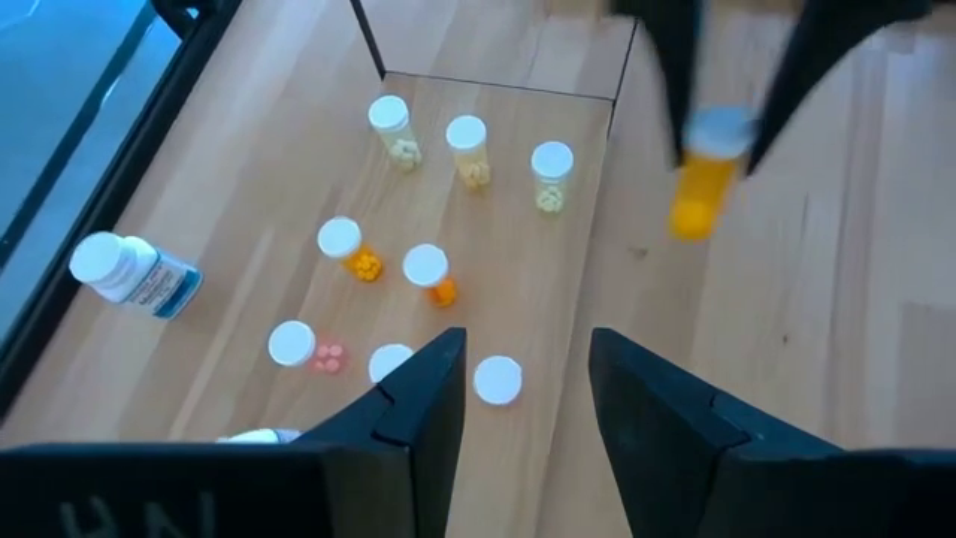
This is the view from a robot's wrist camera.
(1) Work out how far the white bottle seen at (x=141, y=278) is from the camera's viewpoint. No need to be exact. Don't use digits.
Solution: Thirty-seven centimetres
(2) Find the true width of the white cap seen at (x=496, y=381). No need to be exact. Don't use digits.
Solution: Three centimetres
(3) To grasp the white bottle seen at (x=141, y=278), what opening width is needed? No need to be exact. Don't use digits.
Solution: Five centimetres
(4) Estimate the real-world distance between the white bottle seen at (x=141, y=278) and the white cap seen at (x=496, y=381). No need to be exact. Don't use digits.
Solution: Thirty centimetres
(5) From this vantage point, how far off is the white cap seen at (x=496, y=381)? No need to be exact. Don't use digits.
Solution: Twenty-seven centimetres
